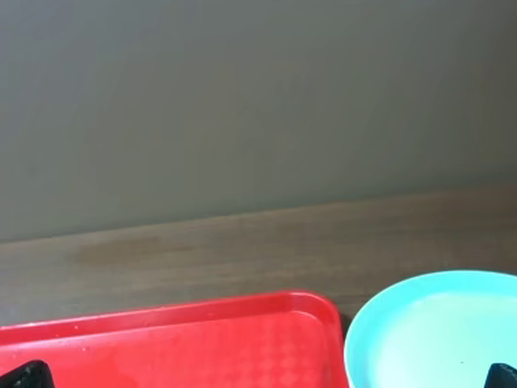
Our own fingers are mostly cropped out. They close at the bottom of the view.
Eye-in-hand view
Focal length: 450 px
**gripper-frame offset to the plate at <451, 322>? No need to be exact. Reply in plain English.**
The gripper should go 14 centimeters right, 15 centimeters down and 22 centimeters forward.

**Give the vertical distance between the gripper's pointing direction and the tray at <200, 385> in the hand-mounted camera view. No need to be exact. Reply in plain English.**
Jog 19 centimeters down.

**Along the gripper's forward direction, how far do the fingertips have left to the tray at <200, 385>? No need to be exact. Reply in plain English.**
19 centimeters.

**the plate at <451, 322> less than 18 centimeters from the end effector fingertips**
No.

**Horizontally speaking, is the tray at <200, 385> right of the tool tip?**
No.

